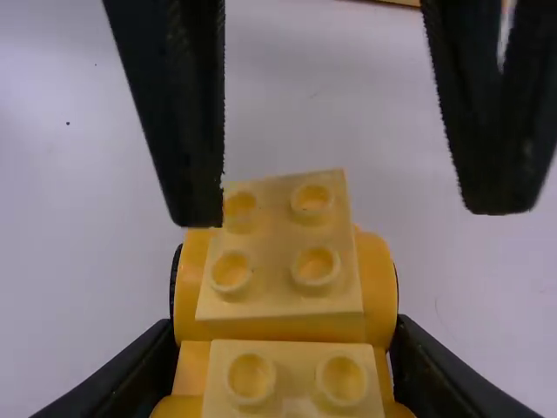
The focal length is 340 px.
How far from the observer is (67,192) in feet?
0.436

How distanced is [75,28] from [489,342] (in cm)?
27.8

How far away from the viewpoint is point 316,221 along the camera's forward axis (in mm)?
75

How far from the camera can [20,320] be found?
0.332 ft

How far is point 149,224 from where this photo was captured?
0.418ft

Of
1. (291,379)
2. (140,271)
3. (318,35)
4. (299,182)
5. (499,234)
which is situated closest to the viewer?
(291,379)

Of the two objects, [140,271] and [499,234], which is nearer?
[140,271]

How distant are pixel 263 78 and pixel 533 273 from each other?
16.5 centimetres

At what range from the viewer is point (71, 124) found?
0.158 metres

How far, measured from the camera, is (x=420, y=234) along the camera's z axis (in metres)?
0.138

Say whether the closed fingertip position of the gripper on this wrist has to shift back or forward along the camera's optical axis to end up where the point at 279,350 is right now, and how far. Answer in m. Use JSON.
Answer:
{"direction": "back", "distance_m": 0.032}

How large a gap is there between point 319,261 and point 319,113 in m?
0.131

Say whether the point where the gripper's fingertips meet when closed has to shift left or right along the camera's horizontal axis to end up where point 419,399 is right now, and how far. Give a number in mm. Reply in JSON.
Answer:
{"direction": "right", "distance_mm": 22}

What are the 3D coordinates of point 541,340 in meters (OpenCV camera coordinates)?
(0.089, 0.043, 0.114)

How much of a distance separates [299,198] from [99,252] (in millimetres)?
79

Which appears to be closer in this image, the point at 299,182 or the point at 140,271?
the point at 299,182

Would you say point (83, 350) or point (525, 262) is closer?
point (83, 350)

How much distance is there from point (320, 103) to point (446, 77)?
129mm

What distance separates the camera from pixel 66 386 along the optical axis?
3.60 inches

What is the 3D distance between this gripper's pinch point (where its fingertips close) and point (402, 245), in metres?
0.066

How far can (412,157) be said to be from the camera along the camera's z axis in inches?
6.66

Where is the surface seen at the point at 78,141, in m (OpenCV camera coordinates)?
(-0.090, -0.032, 0.152)

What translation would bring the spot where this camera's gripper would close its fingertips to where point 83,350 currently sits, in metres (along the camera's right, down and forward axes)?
(-0.057, 0.005, 0.003)

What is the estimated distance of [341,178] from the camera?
8.0 cm

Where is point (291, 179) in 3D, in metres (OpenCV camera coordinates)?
(0.003, -0.008, 0.082)

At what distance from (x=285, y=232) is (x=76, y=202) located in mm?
98

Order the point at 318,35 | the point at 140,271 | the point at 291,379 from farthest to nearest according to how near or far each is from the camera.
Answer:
the point at 318,35
the point at 140,271
the point at 291,379
